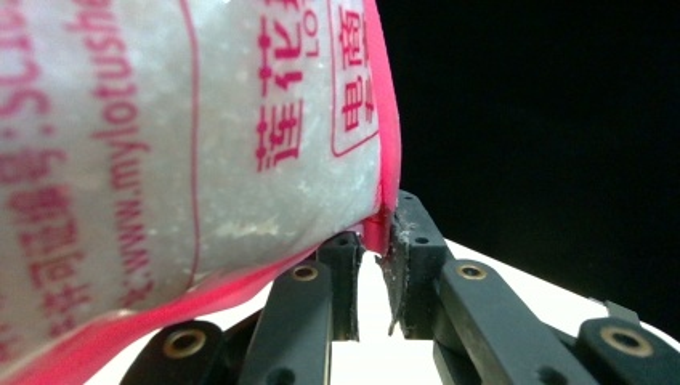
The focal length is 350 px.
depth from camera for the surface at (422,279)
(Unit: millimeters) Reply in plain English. The range from the camera to the surface at (422,279) is 77 millimeters.
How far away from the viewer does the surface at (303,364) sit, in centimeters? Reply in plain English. The surface at (303,364) is at a depth of 4.9 centimeters.
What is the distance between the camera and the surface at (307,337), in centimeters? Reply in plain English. Seen from the camera, the surface at (307,337) lies at a depth of 5.4 centimeters.
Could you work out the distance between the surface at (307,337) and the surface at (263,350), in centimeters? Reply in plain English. The surface at (307,337) and the surface at (263,350) are 0.7 centimeters apart.
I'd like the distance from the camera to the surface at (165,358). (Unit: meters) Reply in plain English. Seen from the camera, the surface at (165,358) lies at a depth of 0.053 meters.
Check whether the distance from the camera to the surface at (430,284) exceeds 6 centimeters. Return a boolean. True
